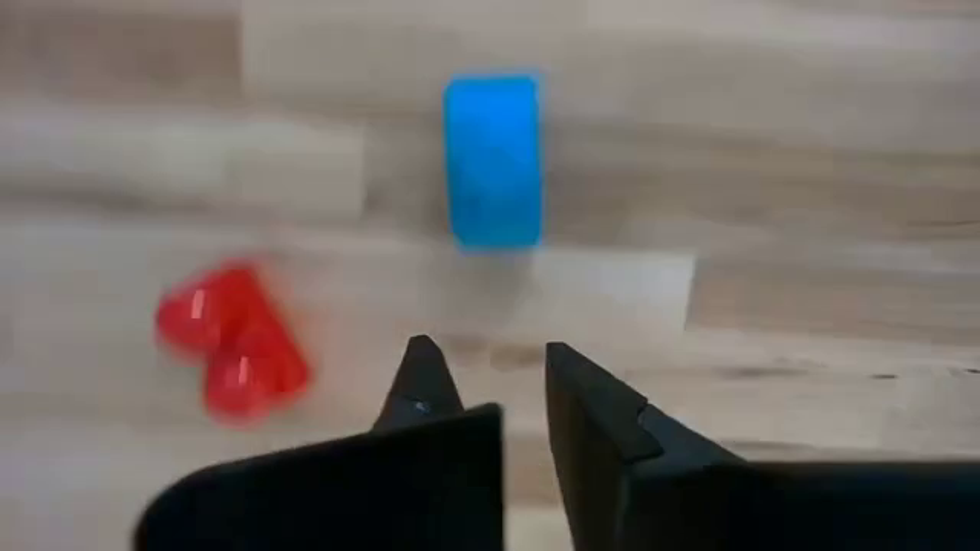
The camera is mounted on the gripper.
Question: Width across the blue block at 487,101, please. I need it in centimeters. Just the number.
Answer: 3.2

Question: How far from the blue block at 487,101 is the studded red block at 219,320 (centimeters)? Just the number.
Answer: 13.6

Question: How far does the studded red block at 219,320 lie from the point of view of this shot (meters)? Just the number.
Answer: 0.197

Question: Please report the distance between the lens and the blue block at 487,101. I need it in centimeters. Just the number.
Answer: 16.8

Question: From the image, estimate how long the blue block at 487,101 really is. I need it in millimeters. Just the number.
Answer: 60

